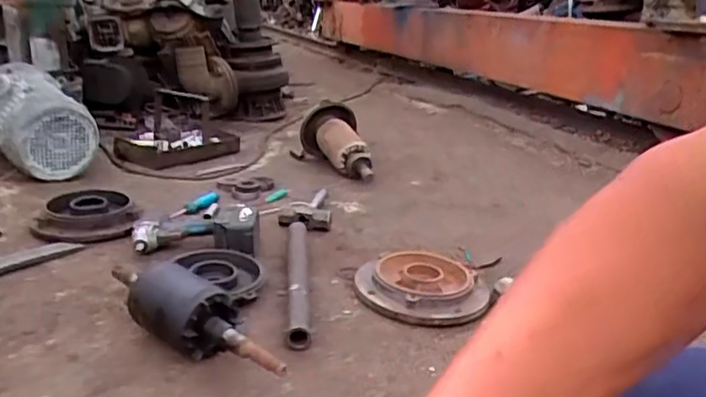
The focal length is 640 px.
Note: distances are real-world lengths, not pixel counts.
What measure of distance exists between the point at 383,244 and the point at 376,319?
12.12 inches

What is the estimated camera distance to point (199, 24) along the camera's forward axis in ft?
7.18

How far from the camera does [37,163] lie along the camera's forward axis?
1.58 m

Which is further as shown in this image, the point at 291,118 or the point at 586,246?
the point at 291,118

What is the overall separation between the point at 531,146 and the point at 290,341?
120.2cm

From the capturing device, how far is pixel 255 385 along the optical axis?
0.90 meters

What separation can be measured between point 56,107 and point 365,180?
78.6 centimetres

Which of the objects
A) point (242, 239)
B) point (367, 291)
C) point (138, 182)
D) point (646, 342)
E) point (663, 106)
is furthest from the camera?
point (138, 182)

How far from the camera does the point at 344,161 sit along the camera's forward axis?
171.0cm

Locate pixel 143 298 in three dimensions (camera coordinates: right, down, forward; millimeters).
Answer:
(-315, 151, 959)

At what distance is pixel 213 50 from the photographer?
7.351 feet

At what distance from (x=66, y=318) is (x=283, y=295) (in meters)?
0.36

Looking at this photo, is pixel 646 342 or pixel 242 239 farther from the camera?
pixel 242 239

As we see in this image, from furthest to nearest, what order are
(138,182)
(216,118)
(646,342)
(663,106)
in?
(216,118) → (138,182) → (663,106) → (646,342)

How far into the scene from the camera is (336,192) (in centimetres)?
160.7

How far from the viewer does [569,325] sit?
1.073 feet

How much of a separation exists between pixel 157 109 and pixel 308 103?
0.61 metres

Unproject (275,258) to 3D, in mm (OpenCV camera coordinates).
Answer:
(-155, 119, 1265)

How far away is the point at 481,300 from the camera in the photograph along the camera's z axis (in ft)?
3.62

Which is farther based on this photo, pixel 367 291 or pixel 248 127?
pixel 248 127

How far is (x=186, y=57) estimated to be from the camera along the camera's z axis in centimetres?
226.5

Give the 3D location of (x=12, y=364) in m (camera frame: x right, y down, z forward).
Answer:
(-0.481, 0.234, 0.900)

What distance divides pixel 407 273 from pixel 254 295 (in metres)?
0.28
